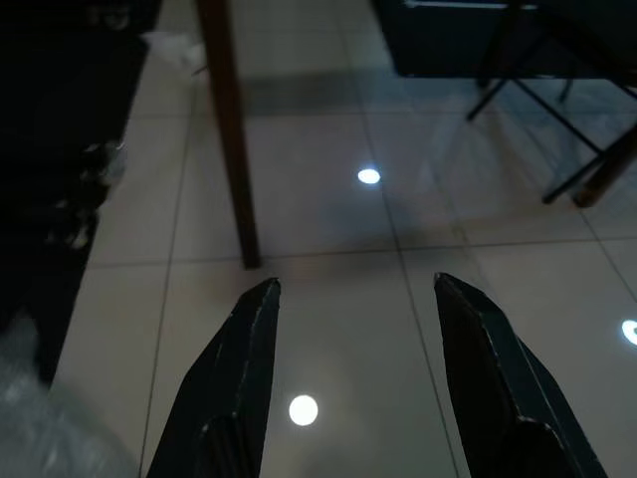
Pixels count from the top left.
Which object, point (488, 358) or point (588, 264), has more distance to the camera?
point (588, 264)

Camera-wise, point (189, 310) or point (220, 416), which is closer?
point (220, 416)

How far is point (488, 358) away from point (588, 264), in m?
1.130

Between point (113, 173) and point (183, 295), which is nearer the lens?
point (183, 295)

Tell me how far into the scene point (134, 338) sits, measured from the camera. I need it in m.
0.824

Estimate the real-world distance between point (113, 173) and point (183, 295). I need it in m.
0.391

